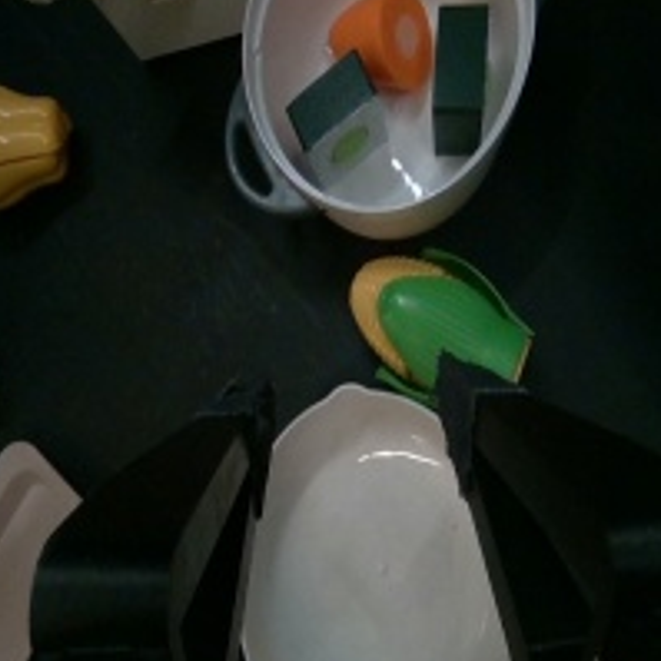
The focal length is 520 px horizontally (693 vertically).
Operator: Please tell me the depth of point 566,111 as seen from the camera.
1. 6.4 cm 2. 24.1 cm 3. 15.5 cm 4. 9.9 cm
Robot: 2.
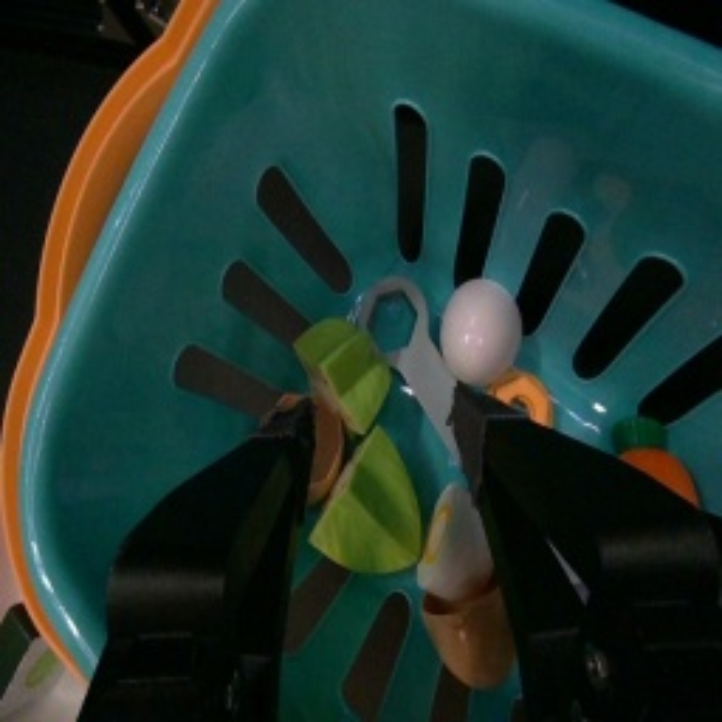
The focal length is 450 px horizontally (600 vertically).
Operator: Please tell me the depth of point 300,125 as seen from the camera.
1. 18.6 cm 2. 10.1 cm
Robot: 1.
